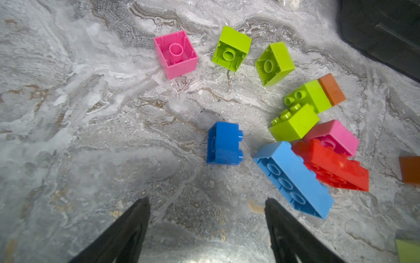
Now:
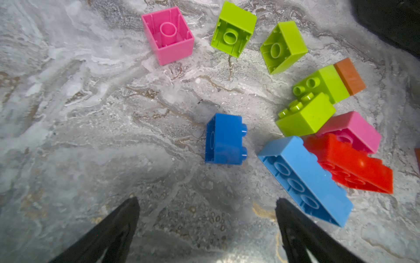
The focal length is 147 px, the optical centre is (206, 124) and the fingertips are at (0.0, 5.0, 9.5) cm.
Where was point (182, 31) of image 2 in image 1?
[188, 51]
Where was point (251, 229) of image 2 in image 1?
[247, 222]
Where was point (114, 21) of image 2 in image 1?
[128, 40]
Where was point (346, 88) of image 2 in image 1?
[328, 100]
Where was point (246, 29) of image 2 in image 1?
[242, 50]
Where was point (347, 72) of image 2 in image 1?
[329, 86]
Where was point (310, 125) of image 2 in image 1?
[297, 132]
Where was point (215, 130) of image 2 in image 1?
[216, 136]
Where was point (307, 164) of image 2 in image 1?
[295, 165]
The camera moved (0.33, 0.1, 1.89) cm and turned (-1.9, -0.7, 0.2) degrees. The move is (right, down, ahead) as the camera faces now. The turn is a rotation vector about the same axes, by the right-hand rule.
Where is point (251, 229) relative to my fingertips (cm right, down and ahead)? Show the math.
Match in image 1: (247, 222)
Lens distortion: small
With the camera's turn undone = (247, 222) rotated by (1.9, 0.7, -0.2) degrees = (248, 215)
Parallax in y = 215 − 229 = -14 px
Pixels from centre = 215 − 124 = 91 px
Depth = (focal length × move down − pixels from centre × move ahead) ÷ parallax = (147 × 0.1 − 91 × 1.89) ÷ (-14) = (14.7 − 171.99) ÷ (-14) = -157.29 ÷ (-14) = 11.2 cm
Right of the camera ≈ 3.4 cm
Down from the camera ≈ 7.5 cm
From the fingertips = (right, down, depth) − fingertips = (3.4, 7.5, 11.2) − (0.0, 5.0, 9.5) = (3.4, 2.5, 1.7) cm
Would the fingertips close on that exact spot? no
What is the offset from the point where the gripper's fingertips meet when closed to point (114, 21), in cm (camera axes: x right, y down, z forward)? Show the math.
Match in image 1: (128, 40)
Lens distortion: small
With the camera's turn undone = (128, 40) rotated by (1.9, 0.7, -0.2) degrees = (128, 34)
Parallax in x = 128 − 114 = 14 px
Pixels from centre = 128 − 206 = -78 px
Depth = (focal length × move right − pixels from centre × move ahead) ÷ parallax = (147 × 0.33 − (-78) × 1.89) ÷ 14 = (48.51 − (-147.42)) ÷ 14 = 195.93 ÷ 14 = 14.0 cm
Right of the camera ≈ -8.9 cm
Down from the camera ≈ -9.2 cm
From the fingertips = (right, down, depth) − fingertips = (-8.9, -9.2, 14.0) − (0.0, 5.0, 9.5) = (-8.9, -14.2, 4.5) cm
Would the fingertips close on that exact spot? no
